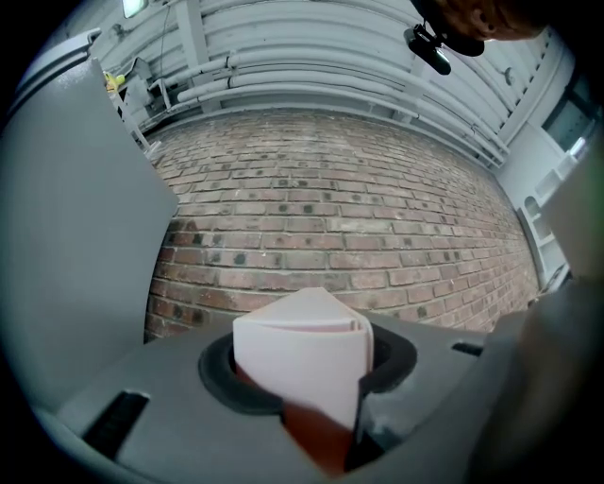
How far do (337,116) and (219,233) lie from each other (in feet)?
3.64

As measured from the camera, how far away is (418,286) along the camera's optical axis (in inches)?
14.59

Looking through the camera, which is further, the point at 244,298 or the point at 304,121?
the point at 304,121

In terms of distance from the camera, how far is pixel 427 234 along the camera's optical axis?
45.4 cm

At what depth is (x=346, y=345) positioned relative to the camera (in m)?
0.07

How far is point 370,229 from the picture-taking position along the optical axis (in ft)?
1.47

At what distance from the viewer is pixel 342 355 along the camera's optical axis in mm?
65

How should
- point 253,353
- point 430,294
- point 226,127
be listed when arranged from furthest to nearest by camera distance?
point 226,127, point 430,294, point 253,353

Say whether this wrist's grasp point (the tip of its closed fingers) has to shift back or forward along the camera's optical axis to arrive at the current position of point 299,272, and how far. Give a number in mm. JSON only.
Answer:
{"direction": "forward", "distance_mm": 268}

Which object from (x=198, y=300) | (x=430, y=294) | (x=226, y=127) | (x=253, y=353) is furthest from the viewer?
(x=226, y=127)

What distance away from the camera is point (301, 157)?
0.58 m

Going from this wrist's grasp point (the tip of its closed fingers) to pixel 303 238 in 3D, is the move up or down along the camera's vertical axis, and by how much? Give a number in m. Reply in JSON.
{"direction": "up", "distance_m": 0.057}

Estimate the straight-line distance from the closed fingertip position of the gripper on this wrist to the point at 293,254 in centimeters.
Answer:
29.2

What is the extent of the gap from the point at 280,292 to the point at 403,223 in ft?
1.59

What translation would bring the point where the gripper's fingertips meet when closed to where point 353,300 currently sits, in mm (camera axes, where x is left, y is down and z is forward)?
(-123, 108, 243)

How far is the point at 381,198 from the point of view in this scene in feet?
1.66

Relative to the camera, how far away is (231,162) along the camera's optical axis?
0.56 m

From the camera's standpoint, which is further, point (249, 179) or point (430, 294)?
point (249, 179)

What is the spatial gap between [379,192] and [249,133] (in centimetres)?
75.7

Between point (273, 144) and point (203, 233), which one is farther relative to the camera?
point (273, 144)

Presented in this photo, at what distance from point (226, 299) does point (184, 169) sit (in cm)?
67.0

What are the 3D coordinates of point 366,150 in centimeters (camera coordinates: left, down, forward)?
(-33.1, -47.2, 65.0)

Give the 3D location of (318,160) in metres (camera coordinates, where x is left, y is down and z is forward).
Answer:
(-0.063, -0.352, 0.581)

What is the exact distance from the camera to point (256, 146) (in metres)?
0.61

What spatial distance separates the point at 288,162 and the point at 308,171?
0.340 feet

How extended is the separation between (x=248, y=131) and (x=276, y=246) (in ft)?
2.46

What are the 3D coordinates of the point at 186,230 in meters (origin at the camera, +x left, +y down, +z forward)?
(0.407, -0.033, 0.411)
